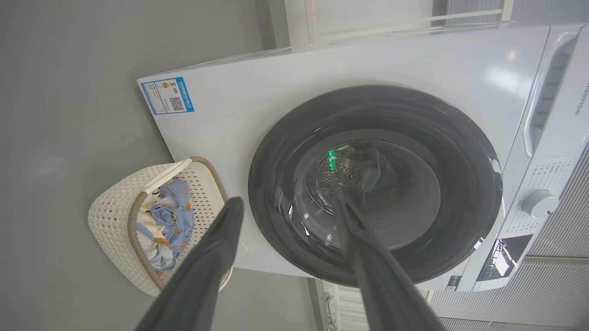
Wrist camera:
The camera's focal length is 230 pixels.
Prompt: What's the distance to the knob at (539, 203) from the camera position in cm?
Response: 38.4

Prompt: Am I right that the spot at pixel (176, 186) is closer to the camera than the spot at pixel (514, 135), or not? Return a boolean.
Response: false

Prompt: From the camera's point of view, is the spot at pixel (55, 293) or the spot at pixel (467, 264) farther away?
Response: spot at pixel (467, 264)

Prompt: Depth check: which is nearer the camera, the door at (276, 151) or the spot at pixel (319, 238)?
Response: door at (276, 151)

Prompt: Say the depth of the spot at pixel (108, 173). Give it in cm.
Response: 40.7

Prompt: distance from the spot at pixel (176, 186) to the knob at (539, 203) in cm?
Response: 68.1

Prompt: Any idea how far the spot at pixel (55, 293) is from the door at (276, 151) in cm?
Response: 40.2

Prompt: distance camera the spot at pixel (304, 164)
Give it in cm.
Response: 44.7

